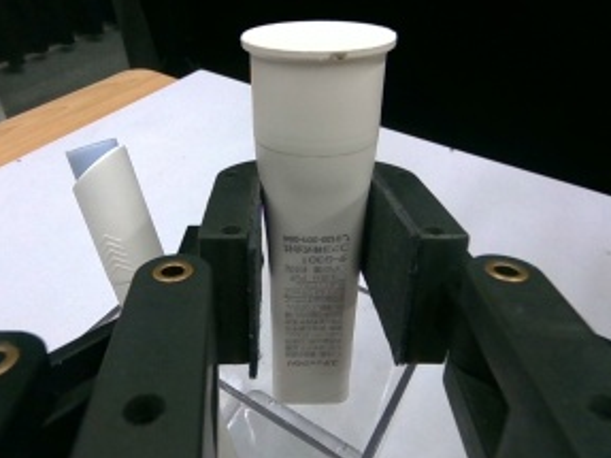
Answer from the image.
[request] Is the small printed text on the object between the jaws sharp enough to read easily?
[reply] No, the small print is too blurry to read easily.
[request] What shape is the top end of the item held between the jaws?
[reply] Round, with a flared rim
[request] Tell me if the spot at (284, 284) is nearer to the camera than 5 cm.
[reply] No.
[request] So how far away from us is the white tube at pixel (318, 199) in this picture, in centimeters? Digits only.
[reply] 8.8
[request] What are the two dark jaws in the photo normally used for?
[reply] Gripping and holding objects
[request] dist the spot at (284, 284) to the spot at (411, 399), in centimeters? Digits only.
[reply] 12.9
